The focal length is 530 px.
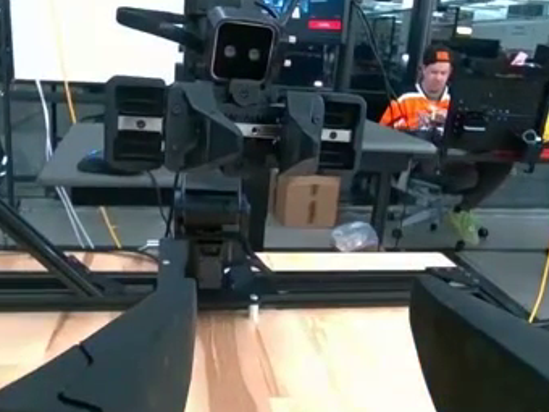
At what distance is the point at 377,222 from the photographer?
109.53 inches

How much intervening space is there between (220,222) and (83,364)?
0.55m

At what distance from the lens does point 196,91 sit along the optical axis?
344 millimetres

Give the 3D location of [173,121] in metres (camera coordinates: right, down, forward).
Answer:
(-0.068, -0.057, 0.349)

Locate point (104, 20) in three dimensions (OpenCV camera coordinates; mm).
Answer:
(-871, -948, 2625)

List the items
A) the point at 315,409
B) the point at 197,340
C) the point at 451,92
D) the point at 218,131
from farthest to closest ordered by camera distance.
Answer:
the point at 451,92, the point at 197,340, the point at 315,409, the point at 218,131

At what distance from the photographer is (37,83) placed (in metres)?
2.72

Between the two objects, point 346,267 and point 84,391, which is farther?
point 346,267

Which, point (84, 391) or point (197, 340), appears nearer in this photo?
point (84, 391)

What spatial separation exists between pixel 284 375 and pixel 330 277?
224 mm

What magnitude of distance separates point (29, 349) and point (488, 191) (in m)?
2.89

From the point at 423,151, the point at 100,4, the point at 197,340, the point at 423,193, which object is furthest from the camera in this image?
the point at 423,193

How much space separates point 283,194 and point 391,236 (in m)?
0.73

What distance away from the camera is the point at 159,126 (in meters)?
0.37

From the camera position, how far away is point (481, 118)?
223.3cm

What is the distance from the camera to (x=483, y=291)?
2.345ft

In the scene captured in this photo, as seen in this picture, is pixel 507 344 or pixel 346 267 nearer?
pixel 507 344

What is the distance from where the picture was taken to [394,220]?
3442 mm

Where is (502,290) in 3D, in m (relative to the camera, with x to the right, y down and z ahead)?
(1.201, 0.442, 2.766)

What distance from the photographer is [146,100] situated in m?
0.36

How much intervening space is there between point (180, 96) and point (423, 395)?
369mm

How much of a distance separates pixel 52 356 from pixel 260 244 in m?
0.54

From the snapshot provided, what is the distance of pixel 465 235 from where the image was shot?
10.920 ft
